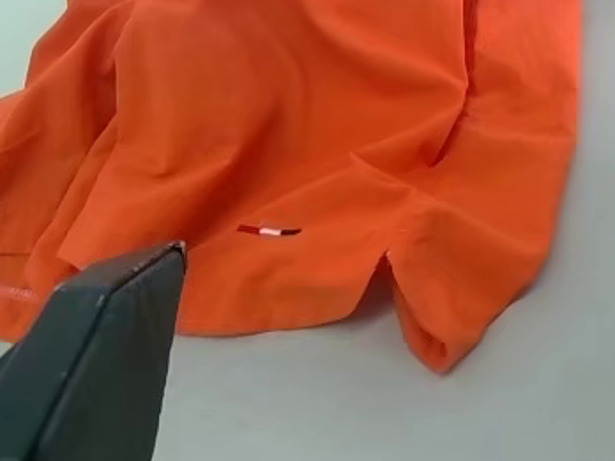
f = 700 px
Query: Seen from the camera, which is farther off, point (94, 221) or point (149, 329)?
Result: point (94, 221)
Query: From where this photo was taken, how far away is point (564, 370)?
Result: 9.8 in
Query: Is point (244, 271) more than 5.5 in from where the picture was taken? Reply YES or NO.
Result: YES
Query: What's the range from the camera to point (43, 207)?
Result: 14.1 in
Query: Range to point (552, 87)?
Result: 13.0 in
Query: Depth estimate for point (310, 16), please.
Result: 14.5 in
